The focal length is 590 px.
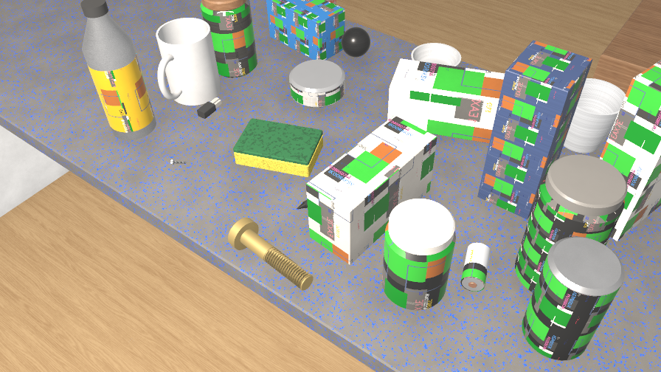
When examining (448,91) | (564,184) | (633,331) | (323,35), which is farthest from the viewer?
(323,35)

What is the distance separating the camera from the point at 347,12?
2.482 meters

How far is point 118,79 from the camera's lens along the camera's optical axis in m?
0.778

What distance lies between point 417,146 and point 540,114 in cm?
14.0

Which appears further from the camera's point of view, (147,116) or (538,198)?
(147,116)

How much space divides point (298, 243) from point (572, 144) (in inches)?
15.77

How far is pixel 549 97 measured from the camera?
0.606 m

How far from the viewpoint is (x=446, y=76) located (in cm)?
82.3

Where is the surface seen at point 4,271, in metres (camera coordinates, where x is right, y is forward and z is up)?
(-0.867, 1.569, -0.226)

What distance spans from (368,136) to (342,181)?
0.267ft

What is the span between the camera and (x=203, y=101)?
904 mm

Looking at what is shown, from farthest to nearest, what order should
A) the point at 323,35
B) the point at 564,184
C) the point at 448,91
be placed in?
the point at 323,35
the point at 448,91
the point at 564,184

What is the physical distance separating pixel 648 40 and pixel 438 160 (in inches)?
56.93

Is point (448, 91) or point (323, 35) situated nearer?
point (448, 91)

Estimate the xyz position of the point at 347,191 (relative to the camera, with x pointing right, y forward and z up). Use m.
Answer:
(0.018, 0.639, -0.006)

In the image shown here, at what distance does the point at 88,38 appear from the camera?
748mm

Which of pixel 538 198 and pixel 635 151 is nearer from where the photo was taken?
pixel 538 198

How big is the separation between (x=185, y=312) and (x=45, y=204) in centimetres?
61.1

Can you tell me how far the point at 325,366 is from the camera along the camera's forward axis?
135.5 cm

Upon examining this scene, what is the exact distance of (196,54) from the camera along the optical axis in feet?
2.783

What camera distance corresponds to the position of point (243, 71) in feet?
3.095

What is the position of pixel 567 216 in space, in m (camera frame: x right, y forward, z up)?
(0.222, 0.553, -0.029)

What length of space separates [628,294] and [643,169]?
13.9cm
